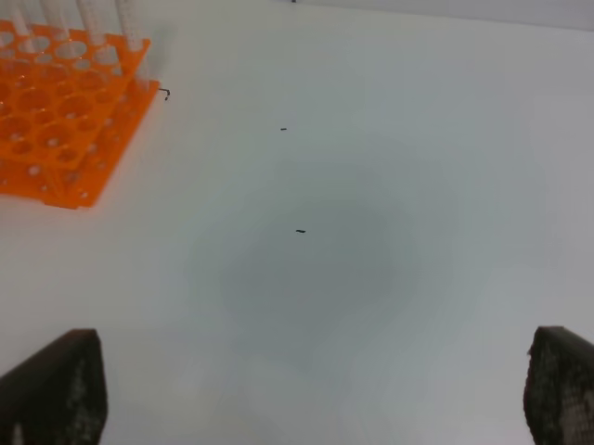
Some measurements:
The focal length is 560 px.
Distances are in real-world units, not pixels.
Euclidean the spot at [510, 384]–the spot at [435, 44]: 41.1 cm
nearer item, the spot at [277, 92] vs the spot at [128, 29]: the spot at [128, 29]
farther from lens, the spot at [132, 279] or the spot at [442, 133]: the spot at [442, 133]
